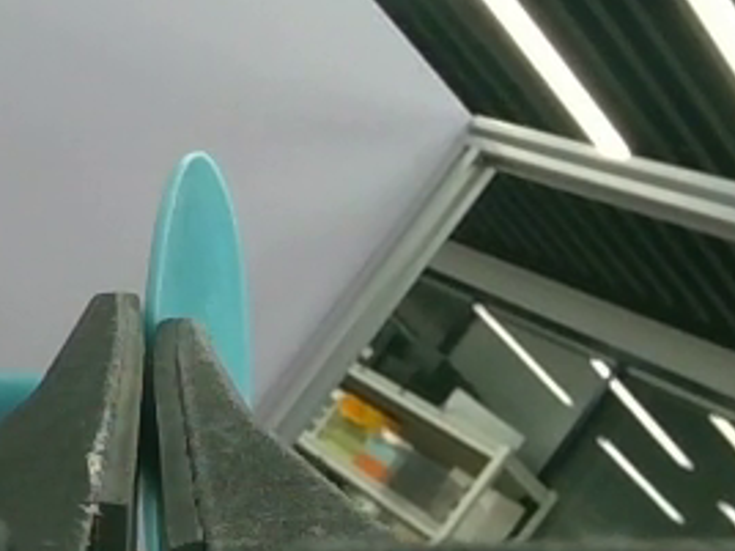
point (566, 368)/point (39, 319) closer to camera: point (39, 319)
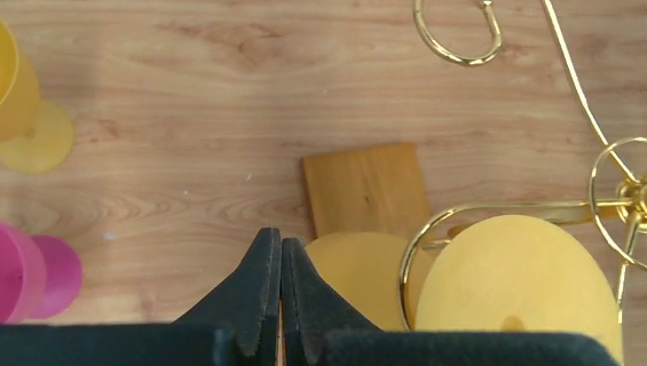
point (44, 222)/point (245, 331) closer to camera: point (245, 331)
